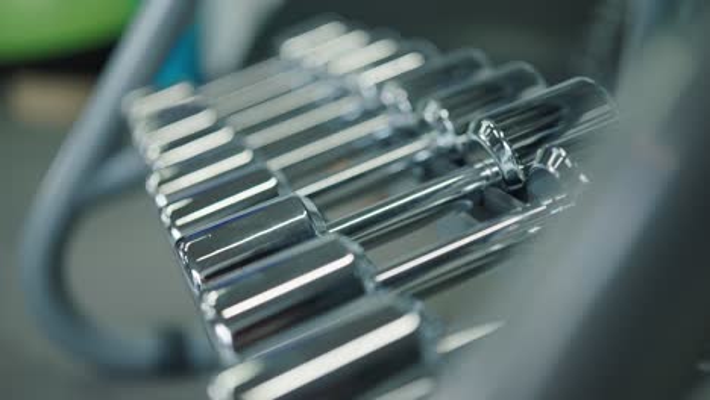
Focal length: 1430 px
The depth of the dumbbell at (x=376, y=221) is 785 millimeters.
